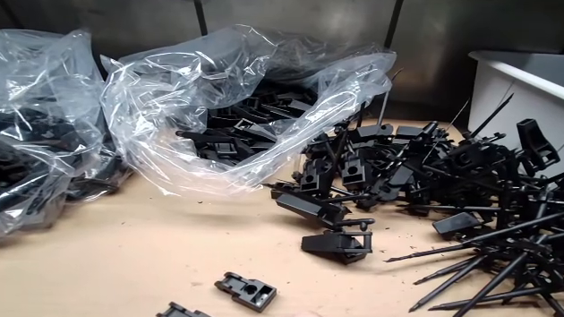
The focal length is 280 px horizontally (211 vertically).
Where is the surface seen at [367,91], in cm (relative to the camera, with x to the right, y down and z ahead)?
(8.0, -7.9, 28.2)

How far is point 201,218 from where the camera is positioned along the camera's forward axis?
245mm

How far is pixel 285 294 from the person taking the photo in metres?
0.170

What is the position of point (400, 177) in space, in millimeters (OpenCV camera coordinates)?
(91, 19, 213)

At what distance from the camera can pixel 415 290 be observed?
16.8 cm

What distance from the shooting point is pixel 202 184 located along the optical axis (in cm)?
22.4

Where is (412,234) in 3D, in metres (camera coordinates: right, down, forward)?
(0.111, 0.084, 0.221)

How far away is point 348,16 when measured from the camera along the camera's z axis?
0.565m

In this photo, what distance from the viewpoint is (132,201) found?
0.267 metres

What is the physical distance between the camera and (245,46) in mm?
361

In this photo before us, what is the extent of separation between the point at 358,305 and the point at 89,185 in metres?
0.264

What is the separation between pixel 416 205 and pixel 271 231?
13.7 cm

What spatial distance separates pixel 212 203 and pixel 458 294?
8.71 inches

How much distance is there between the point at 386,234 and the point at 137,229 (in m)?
0.207

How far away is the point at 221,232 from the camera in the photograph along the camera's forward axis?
0.230 metres

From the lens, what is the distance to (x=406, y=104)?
532mm
